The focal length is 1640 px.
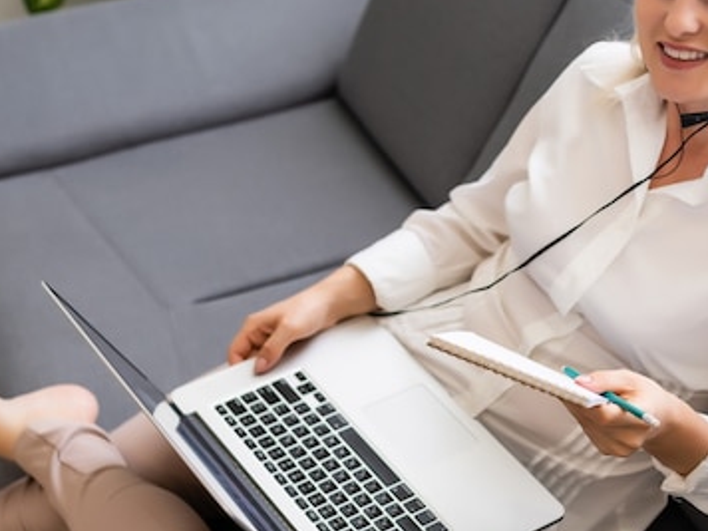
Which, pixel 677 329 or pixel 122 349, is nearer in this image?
pixel 677 329

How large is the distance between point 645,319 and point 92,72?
1.12 meters

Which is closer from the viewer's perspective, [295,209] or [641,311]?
[641,311]

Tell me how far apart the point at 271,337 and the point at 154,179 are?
24.6 inches

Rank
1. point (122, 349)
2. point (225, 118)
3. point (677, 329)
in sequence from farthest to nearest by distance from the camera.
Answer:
1. point (225, 118)
2. point (122, 349)
3. point (677, 329)

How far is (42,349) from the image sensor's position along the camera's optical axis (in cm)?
209

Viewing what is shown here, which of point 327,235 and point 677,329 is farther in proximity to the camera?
point 327,235

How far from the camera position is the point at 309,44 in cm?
253

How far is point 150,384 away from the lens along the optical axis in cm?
177

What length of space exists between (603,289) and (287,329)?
0.36 metres

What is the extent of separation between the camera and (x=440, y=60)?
7.54 feet

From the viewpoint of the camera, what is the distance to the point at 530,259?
178 cm

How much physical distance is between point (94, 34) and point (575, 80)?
95 centimetres

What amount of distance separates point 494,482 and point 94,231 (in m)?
0.85

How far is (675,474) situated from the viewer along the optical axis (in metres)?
1.56

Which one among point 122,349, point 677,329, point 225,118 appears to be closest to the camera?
point 677,329

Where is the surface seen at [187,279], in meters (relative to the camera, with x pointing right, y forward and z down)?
(-0.22, 2.20, 0.02)

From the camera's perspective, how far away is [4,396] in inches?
80.0

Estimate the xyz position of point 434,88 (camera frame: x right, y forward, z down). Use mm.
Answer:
(113, 2298, -248)

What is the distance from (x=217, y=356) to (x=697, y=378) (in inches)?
26.3

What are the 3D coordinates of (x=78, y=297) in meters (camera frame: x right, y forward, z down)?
(-0.36, 2.15, 0.04)

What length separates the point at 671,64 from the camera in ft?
5.20

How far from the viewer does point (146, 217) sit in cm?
231
